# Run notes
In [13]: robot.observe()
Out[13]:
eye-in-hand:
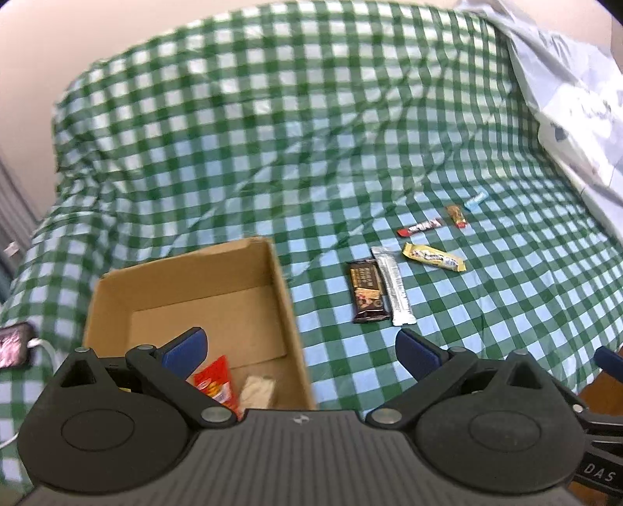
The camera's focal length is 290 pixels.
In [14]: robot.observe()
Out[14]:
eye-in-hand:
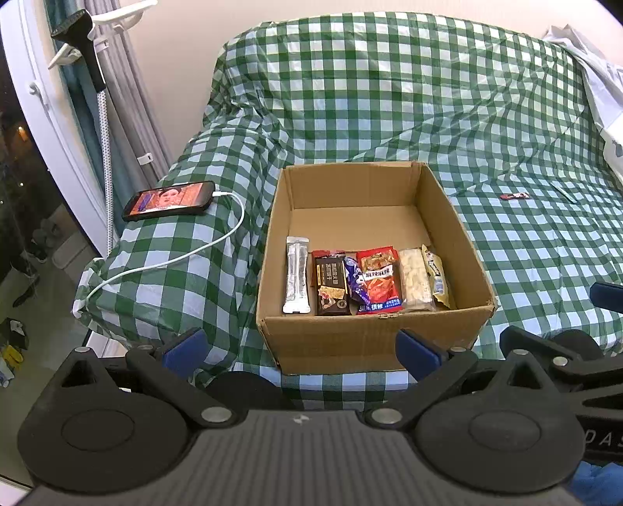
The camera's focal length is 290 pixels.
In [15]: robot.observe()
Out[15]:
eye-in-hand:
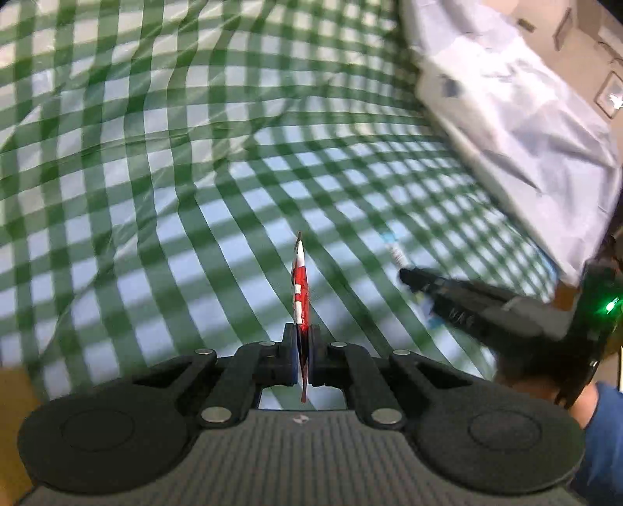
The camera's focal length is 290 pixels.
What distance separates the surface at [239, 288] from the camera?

296 millimetres

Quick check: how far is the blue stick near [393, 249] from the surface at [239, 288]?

217 millimetres

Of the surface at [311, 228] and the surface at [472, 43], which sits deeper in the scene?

the surface at [472, 43]

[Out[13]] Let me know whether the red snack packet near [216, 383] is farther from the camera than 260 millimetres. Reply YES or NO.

YES

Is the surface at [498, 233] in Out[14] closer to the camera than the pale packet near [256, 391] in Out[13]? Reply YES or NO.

NO

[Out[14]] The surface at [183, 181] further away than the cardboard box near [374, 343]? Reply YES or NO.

YES

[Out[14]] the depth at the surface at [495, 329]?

372 millimetres

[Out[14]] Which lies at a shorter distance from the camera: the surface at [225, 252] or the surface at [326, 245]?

the surface at [225, 252]

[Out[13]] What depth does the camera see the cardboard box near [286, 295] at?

332 millimetres

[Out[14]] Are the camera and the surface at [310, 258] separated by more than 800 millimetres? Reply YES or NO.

NO

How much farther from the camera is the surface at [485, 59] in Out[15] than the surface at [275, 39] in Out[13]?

89 millimetres

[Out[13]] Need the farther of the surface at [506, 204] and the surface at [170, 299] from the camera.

the surface at [506, 204]

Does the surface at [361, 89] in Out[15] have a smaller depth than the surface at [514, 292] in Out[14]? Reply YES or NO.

NO

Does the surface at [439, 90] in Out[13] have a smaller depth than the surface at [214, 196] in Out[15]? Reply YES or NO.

NO

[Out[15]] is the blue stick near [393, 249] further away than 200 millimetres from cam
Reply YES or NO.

YES

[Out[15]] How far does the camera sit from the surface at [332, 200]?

406 millimetres

